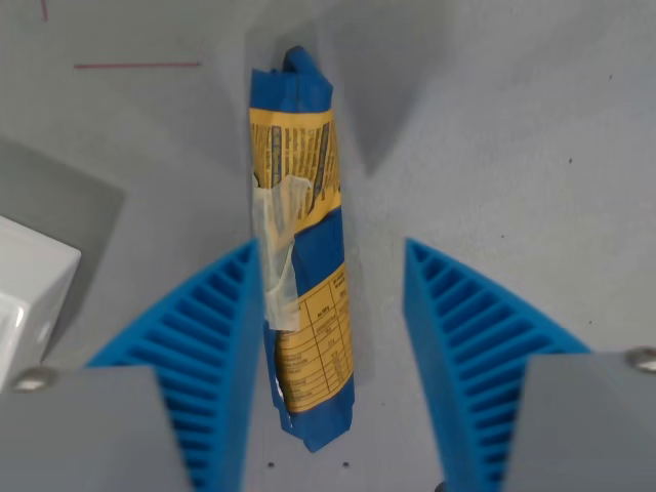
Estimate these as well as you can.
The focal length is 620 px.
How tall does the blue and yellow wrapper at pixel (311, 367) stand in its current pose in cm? 3.6 centimeters
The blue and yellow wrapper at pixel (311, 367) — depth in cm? 23.9 centimeters
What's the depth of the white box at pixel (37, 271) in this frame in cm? 23.1 centimeters
